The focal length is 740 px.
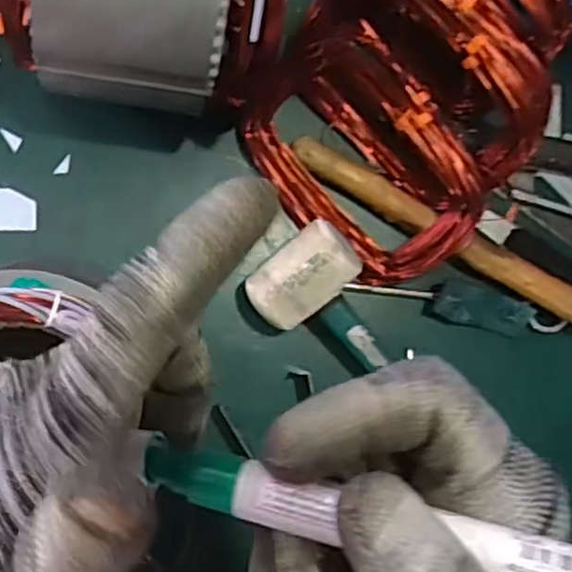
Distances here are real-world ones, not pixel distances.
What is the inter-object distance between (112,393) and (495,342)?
43.5cm

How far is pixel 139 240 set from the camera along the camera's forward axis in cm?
54.2

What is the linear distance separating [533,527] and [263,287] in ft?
1.07

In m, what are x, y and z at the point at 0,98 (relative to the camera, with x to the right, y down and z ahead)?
(-0.205, -0.135, 0.509)

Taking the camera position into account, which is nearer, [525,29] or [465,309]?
[525,29]

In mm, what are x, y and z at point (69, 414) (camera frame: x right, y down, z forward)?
(-48, 29, 158)

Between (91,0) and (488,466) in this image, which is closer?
(488,466)

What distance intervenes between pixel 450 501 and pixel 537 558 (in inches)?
0.87

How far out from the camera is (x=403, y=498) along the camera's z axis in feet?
0.54

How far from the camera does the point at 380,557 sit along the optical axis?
0.16 metres

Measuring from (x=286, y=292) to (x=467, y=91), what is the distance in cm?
19.2

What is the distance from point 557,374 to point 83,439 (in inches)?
18.77

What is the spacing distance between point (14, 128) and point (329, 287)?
0.25 meters

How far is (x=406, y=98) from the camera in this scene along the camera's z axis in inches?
19.96

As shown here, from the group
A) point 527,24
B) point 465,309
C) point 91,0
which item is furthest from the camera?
point 465,309

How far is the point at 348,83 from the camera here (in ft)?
1.69

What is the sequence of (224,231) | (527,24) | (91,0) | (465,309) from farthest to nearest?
(465,309)
(527,24)
(91,0)
(224,231)

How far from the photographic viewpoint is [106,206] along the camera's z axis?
531 millimetres

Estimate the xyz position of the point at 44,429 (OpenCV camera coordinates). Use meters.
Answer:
(-0.054, 0.032, 0.158)

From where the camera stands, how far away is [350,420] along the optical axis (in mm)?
177

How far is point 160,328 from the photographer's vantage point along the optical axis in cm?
16.4

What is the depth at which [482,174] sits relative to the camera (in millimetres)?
527
